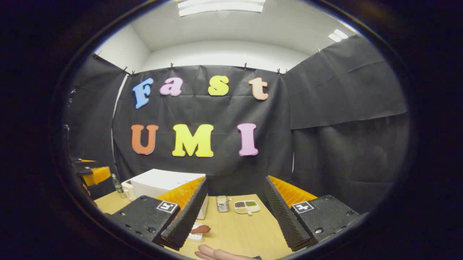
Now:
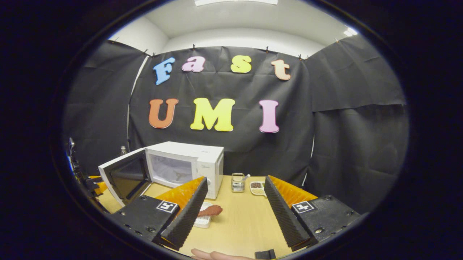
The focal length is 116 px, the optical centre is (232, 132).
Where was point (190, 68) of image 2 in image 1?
[167, 91]
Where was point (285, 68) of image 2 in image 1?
[263, 87]
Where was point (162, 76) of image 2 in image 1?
[141, 98]
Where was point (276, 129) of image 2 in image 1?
[255, 152]
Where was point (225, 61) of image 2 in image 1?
[202, 82]
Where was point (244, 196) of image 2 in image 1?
[229, 215]
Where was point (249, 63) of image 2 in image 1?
[227, 83]
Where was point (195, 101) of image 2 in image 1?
[174, 127]
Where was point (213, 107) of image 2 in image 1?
[192, 134]
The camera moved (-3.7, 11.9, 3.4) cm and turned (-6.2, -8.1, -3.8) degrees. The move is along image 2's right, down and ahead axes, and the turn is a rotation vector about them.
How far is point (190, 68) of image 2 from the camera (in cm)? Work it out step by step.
Match in image 1: (167, 91)
Lens distortion: too large to triangulate
Depth ≈ 90.2 cm
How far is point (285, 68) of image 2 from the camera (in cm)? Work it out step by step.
Match in image 1: (263, 87)
Lens distortion: too large to triangulate
Depth ≈ 87.7 cm
